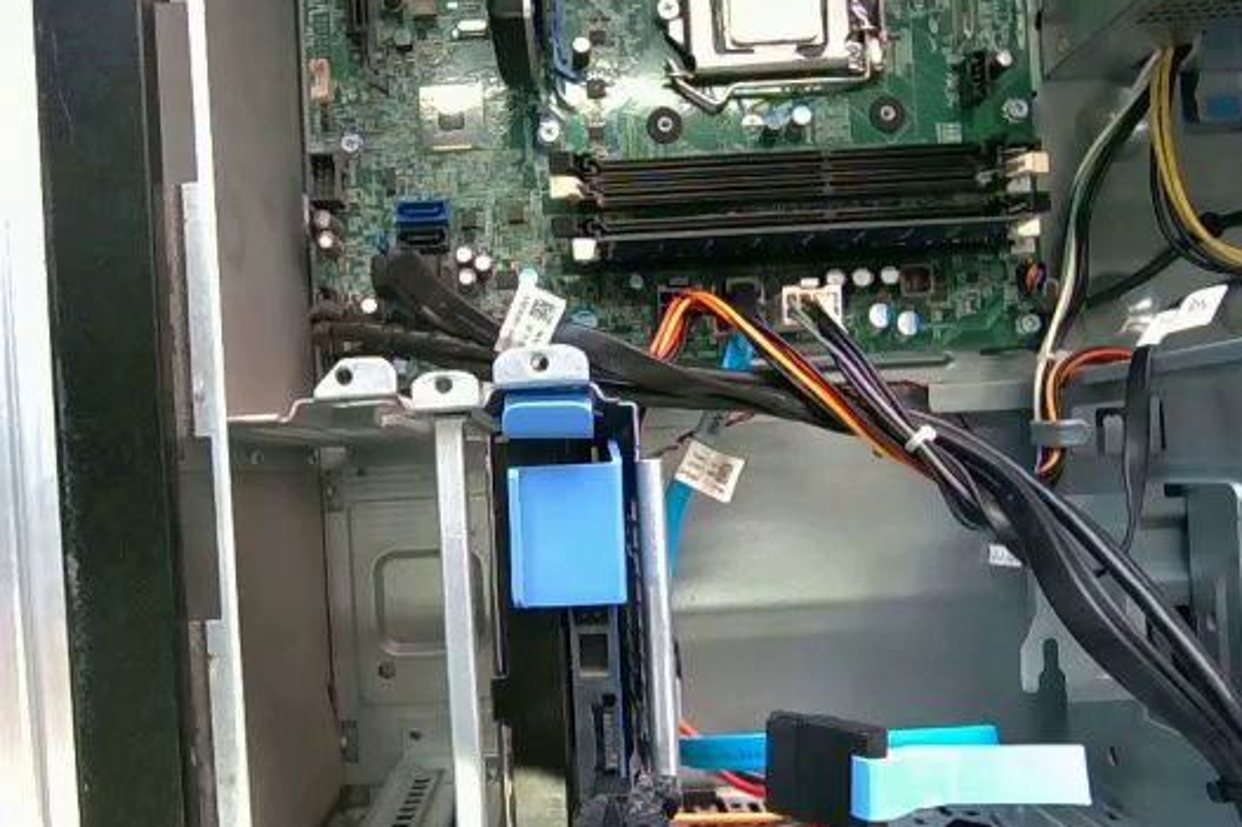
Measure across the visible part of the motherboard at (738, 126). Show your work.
Actual size ≈ 24.3 cm
Edge pixels: (309, 126), (1033, 126)
Size in the image = 1033 − 309 = 724 px
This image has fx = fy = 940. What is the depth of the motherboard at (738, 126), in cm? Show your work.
Distance = focal length × actual size ÷ size in the image = 940 × 24.3 ÷ 724 = 31.5 cm
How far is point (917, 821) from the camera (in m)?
0.297
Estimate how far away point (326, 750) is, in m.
0.294
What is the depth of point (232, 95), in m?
0.238
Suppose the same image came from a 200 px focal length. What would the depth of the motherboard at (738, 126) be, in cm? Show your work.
Distance = focal length × actual size ÷ size in the image = 200 × 24.3 ÷ 724 = 6.7 cm
